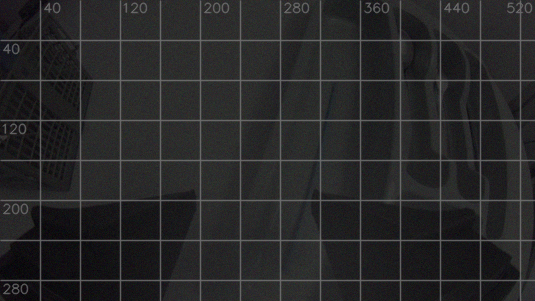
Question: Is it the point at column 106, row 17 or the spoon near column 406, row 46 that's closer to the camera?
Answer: spoon near column 406, row 46

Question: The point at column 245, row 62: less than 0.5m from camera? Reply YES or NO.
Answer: YES

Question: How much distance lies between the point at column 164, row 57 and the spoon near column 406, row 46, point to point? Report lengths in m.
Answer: 0.298

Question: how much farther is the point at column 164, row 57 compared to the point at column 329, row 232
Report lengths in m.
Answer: 0.125

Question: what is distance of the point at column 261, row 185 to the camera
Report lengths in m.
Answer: 0.124

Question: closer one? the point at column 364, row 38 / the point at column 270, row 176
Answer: point at column 270, row 176

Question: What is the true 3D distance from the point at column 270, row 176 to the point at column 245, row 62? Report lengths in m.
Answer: 0.139

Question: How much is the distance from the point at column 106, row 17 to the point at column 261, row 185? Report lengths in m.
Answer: 0.398

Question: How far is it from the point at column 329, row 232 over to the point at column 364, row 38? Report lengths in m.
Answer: 0.256

